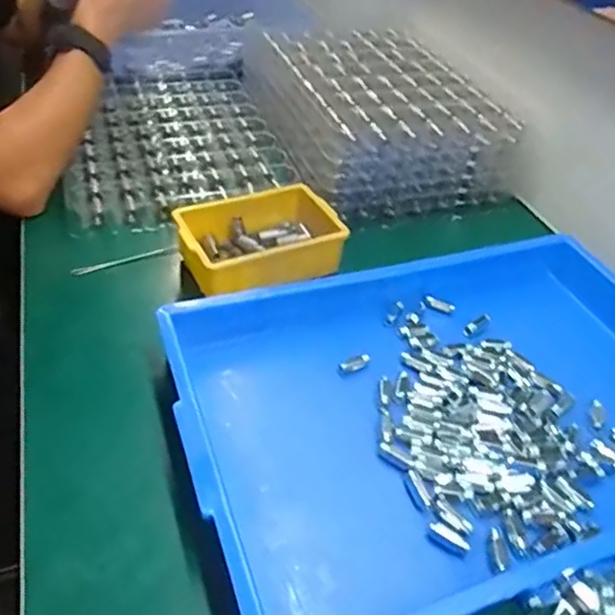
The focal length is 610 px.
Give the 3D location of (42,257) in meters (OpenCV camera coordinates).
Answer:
(-0.260, -0.049, 0.593)

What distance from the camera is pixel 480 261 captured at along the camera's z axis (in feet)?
1.963

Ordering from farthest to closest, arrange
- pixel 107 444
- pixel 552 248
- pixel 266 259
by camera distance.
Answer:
pixel 552 248 > pixel 266 259 > pixel 107 444

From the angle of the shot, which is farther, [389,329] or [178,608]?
[389,329]

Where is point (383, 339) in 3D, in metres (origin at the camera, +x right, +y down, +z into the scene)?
(0.067, 0.028, 0.534)

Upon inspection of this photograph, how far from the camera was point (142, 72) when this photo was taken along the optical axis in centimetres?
89.3

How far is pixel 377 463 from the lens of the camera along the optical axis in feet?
1.475

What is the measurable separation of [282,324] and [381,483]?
155 millimetres

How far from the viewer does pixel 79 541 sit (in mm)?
389

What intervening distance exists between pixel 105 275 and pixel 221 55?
51.8cm

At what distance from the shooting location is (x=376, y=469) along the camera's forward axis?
0.447 m

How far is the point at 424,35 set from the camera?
0.873 metres

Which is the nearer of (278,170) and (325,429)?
(325,429)

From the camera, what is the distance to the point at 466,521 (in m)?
0.418

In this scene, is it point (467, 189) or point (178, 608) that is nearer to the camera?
point (178, 608)

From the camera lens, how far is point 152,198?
2.182 ft

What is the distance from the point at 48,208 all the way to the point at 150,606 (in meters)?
0.439

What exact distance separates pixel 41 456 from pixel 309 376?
208 mm

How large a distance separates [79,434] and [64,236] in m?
0.250

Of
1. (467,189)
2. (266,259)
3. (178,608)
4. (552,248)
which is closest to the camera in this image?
(178,608)

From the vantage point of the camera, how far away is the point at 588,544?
37.3 centimetres

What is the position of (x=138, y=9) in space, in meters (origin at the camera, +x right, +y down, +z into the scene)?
(-0.196, -0.346, 0.692)

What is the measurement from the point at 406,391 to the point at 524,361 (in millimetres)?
117
